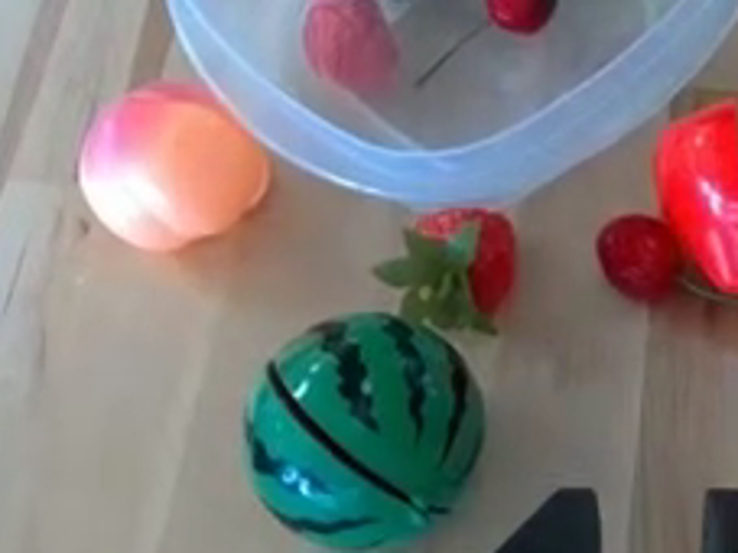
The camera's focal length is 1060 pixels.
How far is the strawberry at (460, 265) from where the picture was taken?
A: 137.1 cm B: 50.0 cm C: 30.2 cm D: 82.8 cm
Answer: C
How far is the striped green ball at (365, 427) from where the picture was taken?
A: 11.9 cm B: 17.4 cm C: 8.2 cm D: 25.3 cm
Answer: D
How far is the spot at (369, 232) from where the picture was taken?
A: 16.4 cm B: 34.4 cm
Answer: B
How far is the peach ball at (170, 164) from where the picture was taken?
A: 56.5 cm B: 97.9 cm C: 18.8 cm D: 32.6 cm
Answer: D
